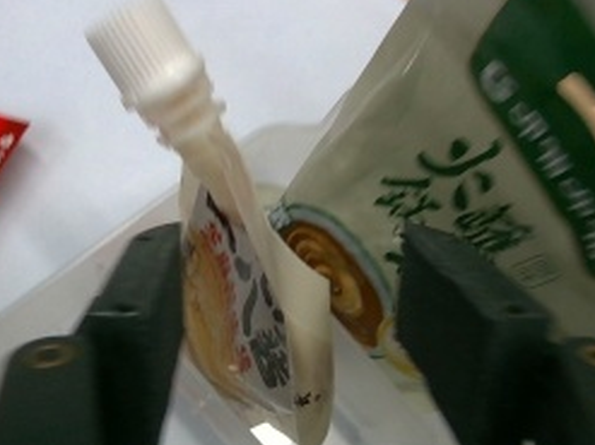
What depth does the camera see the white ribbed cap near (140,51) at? 9.4 centimetres.
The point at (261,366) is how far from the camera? About 11.2 centimetres from the camera.
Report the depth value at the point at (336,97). Looks like 30.5 centimetres.
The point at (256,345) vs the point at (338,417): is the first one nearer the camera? yep
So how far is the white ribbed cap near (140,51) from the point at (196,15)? Somewhere around 22.8 centimetres.
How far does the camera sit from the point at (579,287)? About 16.1 centimetres from the camera.
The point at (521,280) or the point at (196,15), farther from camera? My answer is the point at (196,15).
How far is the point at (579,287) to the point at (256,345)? Just about 10.5 centimetres.
